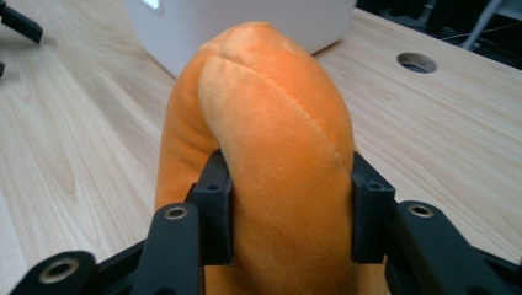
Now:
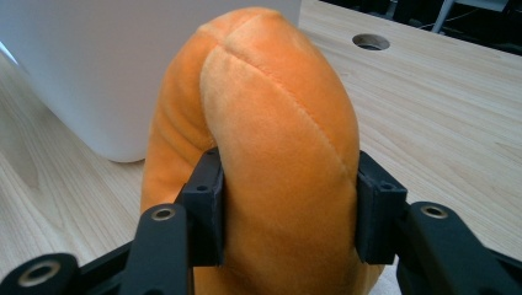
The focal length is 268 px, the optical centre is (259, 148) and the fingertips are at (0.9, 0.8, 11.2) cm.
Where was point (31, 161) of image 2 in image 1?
[68, 164]
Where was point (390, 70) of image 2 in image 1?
[439, 98]
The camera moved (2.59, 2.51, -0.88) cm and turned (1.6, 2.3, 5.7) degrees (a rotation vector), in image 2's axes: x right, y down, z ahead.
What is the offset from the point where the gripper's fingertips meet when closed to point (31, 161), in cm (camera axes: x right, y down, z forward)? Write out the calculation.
In image 1: (68, 164)
Lens distortion: small
Without the rotation = (68, 164) rotated by (-1.6, -2.3, -5.7) degrees = (54, 192)
Disparity in y = 192 - 161 = 31 px
Pixels from centre = 192 - 148 = 44 px
Depth = (focal length · move down - pixels from centre · move ahead) / disparity = (268 · 2.51 - 44 · (-0.88)) / 31 = (672.68 - (-38.72)) / 31 = 711.4 / 31 = 22.9 cm
Right of the camera ≈ -19.7 cm
Down from the camera ≈ 1.2 cm
Offset = (right, down, depth) - fingertips = (-19.7, 1.2, 22.9) - (0.9, 0.8, 11.2) = (-20.6, 0.4, 11.7) cm
Between the fingers? no
